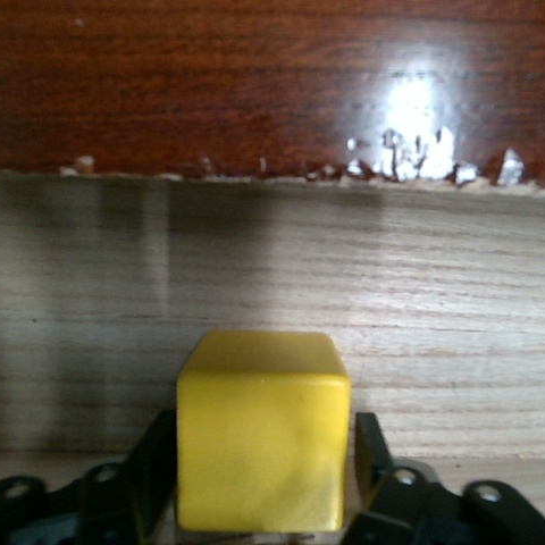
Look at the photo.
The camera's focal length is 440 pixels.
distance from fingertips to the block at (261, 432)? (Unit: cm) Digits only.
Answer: 4.2
